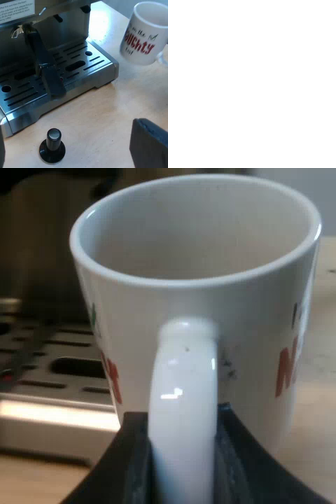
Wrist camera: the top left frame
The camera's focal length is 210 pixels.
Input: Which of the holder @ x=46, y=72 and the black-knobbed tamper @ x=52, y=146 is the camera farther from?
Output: The black-knobbed tamper
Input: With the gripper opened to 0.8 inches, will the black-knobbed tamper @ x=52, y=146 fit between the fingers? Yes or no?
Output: No
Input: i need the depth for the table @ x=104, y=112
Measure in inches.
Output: Approx. 18.8 inches
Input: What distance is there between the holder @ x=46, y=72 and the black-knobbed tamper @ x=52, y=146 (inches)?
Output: Approx. 6.0 inches
